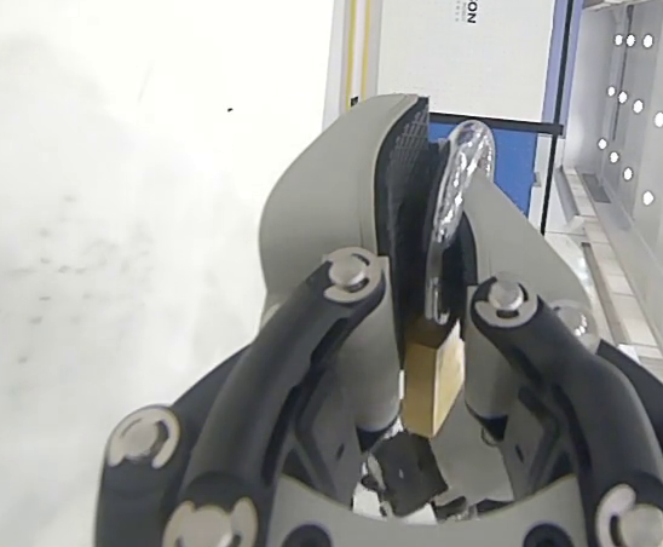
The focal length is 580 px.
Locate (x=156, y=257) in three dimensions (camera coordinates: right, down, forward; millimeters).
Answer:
(-106, -11, 383)

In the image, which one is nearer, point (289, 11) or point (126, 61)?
point (126, 61)

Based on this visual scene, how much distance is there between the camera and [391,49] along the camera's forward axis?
3.160 metres

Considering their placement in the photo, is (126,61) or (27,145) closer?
(27,145)

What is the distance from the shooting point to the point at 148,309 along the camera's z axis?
0.387 m

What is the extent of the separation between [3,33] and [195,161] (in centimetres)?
17.3

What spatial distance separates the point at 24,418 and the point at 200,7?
9.58 inches

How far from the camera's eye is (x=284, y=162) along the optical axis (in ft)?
1.852

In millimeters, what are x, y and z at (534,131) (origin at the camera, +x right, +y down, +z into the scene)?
(1141, -788, 3096)

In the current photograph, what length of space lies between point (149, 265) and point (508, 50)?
9.949 feet

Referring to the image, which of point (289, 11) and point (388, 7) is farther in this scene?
point (388, 7)

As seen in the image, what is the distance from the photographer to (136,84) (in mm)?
324

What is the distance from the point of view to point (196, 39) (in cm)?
36.8

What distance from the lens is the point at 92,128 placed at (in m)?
0.300

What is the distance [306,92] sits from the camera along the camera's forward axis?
587 mm

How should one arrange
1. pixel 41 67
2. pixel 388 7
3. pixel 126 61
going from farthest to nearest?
pixel 388 7, pixel 126 61, pixel 41 67

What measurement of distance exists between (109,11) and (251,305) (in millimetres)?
315

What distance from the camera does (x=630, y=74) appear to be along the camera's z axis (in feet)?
27.085

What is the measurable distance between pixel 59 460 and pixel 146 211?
135mm

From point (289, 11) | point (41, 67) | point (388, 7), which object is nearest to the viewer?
point (41, 67)

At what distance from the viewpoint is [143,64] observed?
32.5 centimetres

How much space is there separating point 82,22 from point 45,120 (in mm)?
50

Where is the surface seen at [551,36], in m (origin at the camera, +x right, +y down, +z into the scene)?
(1.173, -1.263, 2.837)
